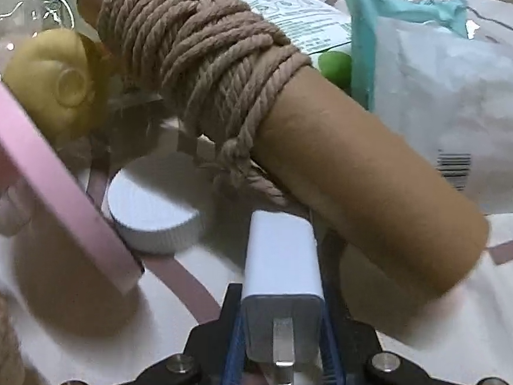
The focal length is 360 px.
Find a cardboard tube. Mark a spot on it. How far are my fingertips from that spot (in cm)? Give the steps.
Where the fingertips would meet: pixel (278, 297), depth ~ 13.1 cm
Cardboard tube: pixel (319, 145), depth ~ 11.1 cm
Ahead = object depth - fingertip depth = 11.1 - 13.1 = -2.0 cm
Right of the fingertips ~ 1.3 cm
Down from the fingertips ~ -5.3 cm
Straight-line distance = sqrt(ahead**2 + right**2 + down**2) = sqrt((-2.0)**2 + 1.3**2 + (-5.3)**2) = 5.8 cm
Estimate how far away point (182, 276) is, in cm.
14.4
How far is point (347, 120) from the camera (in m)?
0.112
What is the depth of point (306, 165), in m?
0.114
